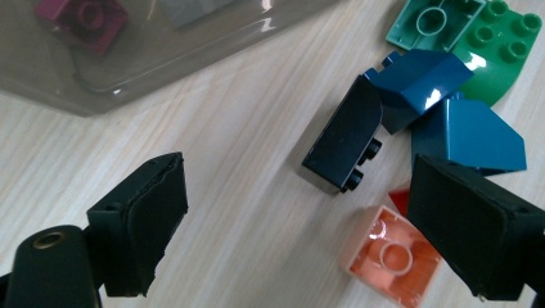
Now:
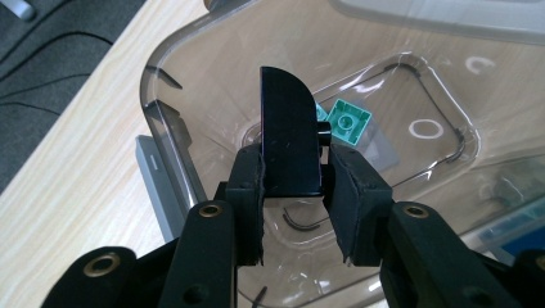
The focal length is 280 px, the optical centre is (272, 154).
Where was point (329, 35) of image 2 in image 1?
out of view
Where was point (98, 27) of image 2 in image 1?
out of view
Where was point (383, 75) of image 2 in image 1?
out of view
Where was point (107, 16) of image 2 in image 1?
out of view
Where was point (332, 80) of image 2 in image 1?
out of view
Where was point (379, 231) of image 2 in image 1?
on the gripper
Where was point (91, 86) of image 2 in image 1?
out of view
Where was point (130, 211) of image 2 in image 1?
out of view
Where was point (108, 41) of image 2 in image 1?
out of view
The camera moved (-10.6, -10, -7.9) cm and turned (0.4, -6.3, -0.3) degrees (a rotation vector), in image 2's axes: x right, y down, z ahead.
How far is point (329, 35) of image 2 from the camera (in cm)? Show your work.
Match in image 1: out of view, so can't triangulate
Estimated depth ~ 28.5 cm
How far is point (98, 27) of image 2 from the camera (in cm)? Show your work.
Match in image 1: out of view, so can't triangulate
Estimated depth ~ 113.9 cm
